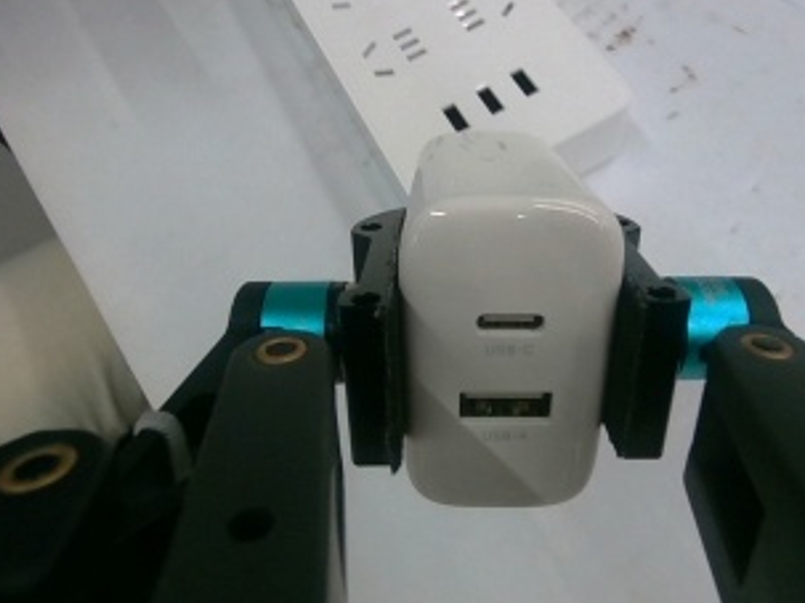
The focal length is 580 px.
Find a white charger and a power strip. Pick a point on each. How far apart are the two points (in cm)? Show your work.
White charger: at (511, 237), depth ~ 8.4 cm
Power strip: at (458, 54), depth ~ 21.6 cm
Difference in the image plane ~ 8.0 cm
Depth difference = 21.6 - 8.4 = 13.2 cm
Straight-line distance = sqrt(difference in the image plane**2 + depth difference**2) = sqrt(8.0**2 + 13.2**2) = 15.4 cm
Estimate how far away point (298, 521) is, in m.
0.050
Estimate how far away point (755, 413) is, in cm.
6.4
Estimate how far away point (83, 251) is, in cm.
24.4
